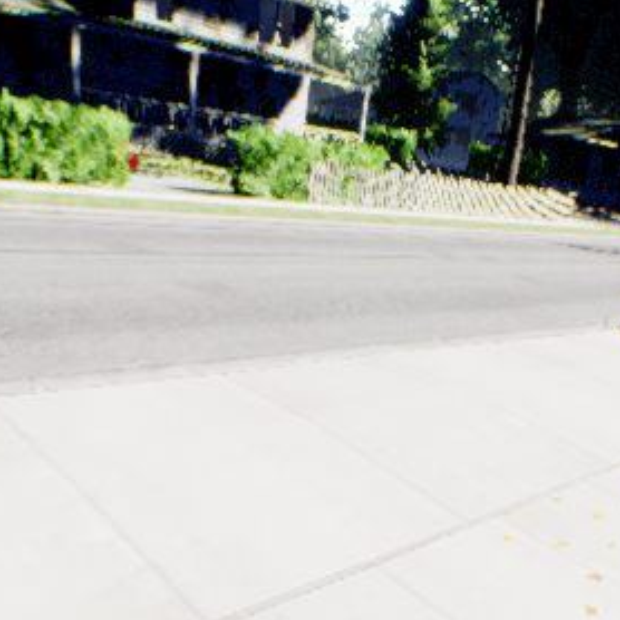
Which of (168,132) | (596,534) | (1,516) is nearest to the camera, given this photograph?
(1,516)

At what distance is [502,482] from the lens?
5.52m

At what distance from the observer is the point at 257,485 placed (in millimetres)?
4980

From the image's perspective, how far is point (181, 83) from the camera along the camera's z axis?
130 ft

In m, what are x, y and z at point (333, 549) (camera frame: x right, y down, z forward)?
(0.14, 1.50, 4.31)

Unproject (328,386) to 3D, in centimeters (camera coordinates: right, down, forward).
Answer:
(21, 79, 715)

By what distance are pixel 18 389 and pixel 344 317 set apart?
4.92 metres

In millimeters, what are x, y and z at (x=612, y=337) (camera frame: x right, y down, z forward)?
(4931, 441, 11287)

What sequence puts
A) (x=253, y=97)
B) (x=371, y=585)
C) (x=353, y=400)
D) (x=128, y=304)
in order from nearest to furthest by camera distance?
1. (x=371, y=585)
2. (x=353, y=400)
3. (x=128, y=304)
4. (x=253, y=97)

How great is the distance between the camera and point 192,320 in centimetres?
906

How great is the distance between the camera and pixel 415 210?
26395mm

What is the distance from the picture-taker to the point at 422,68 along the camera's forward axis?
6627 cm

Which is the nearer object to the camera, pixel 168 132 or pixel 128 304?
pixel 128 304

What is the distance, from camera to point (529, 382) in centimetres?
811

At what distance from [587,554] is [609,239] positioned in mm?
26800

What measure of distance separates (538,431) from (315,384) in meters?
2.26

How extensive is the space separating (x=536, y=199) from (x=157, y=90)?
1905 centimetres

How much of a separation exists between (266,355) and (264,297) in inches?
110

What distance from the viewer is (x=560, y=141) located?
210 feet

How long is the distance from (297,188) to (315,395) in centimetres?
1673

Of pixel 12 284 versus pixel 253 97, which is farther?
pixel 253 97

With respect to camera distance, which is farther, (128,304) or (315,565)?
(128,304)

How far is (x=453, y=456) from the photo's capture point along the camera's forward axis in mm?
5887
